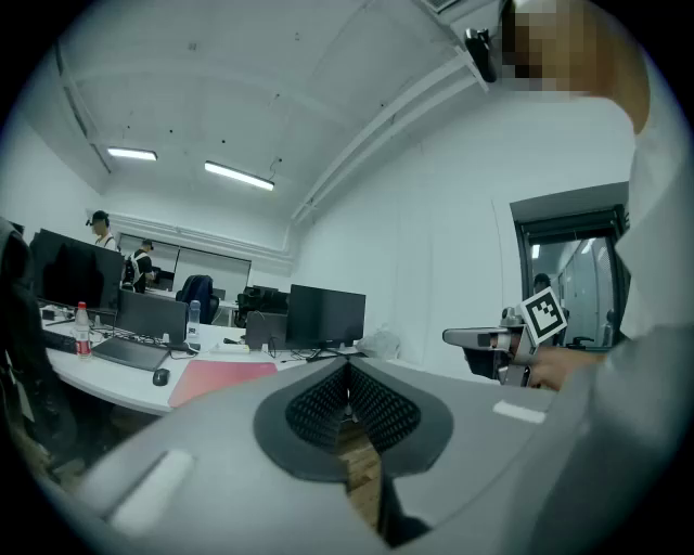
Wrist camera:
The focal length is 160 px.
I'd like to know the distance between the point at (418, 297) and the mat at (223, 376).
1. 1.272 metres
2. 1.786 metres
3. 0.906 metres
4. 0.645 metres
1
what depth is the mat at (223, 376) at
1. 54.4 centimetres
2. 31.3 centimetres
1
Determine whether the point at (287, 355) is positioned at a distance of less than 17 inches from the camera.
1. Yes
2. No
2
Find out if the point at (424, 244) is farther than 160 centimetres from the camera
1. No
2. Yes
1
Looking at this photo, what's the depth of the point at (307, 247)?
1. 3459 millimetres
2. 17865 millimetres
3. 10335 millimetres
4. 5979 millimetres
1
